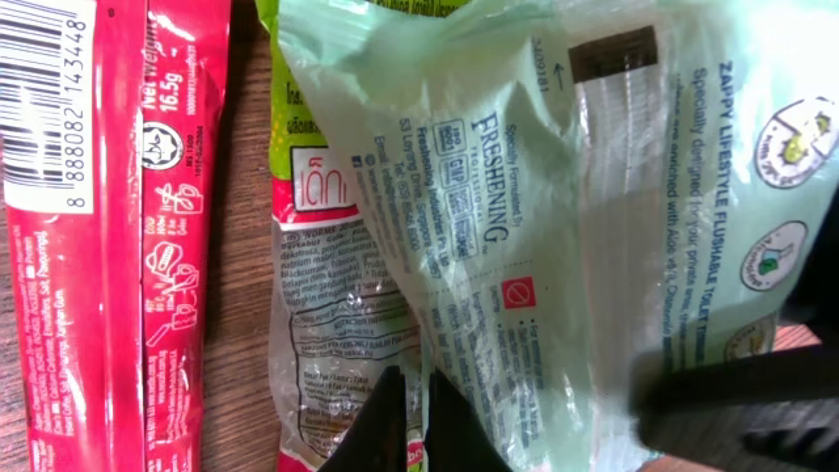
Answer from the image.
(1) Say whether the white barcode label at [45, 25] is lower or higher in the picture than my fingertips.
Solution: Higher.
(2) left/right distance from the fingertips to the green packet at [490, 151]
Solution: 1.2 centimeters right.
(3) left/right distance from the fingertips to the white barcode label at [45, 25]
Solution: 5.4 centimeters left.
